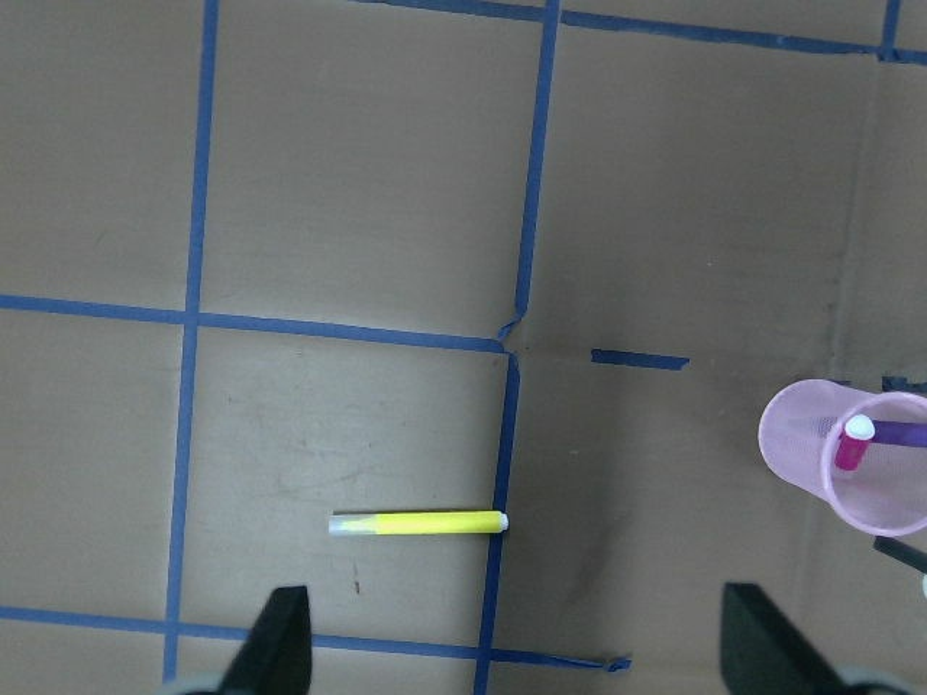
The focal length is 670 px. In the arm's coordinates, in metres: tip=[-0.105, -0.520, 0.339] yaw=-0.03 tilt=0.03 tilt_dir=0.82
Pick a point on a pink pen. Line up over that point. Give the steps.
Pink pen: pixel (858, 433)
Spot straight below the gripper: (475, 388)
Gap right in the image ≈ 0.233 m
Gap up in the image ≈ -0.017 m
Image right, in the arm's axes = (cos(yaw), sin(yaw)) = (cos(-0.03), sin(-0.03)) = (1.000, -0.030)
Image up, in the arm's axes = (-sin(yaw), cos(yaw)) = (0.030, 1.000)
Move = gap right × image right + gap up × image up = 0.233 × (1.000, -0.030) + (-0.017) × (0.030, 1.000) = (0.232, -0.024) m
Target = tip + move = (-0.105, -0.520) + (0.232, -0.024) = (0.127, -0.544) m
Length of the move = √(0.232² + (-0.024)²) = 0.233 m
Lined up to begin with (within 0.02 m)? 0.233 ≥ 0.02, so no
